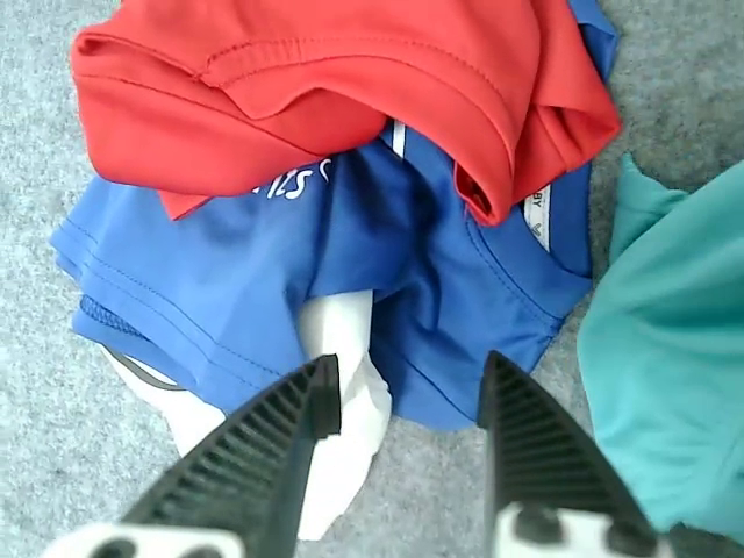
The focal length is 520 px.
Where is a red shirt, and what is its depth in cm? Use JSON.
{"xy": [348, 80], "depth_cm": 17.0}
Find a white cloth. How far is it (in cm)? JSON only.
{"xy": [365, 421], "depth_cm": 20.1}
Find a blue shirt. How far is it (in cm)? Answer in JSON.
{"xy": [384, 256], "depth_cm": 19.4}
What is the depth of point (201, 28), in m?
0.168
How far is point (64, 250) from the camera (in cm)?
28.1
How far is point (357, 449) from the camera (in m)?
0.218
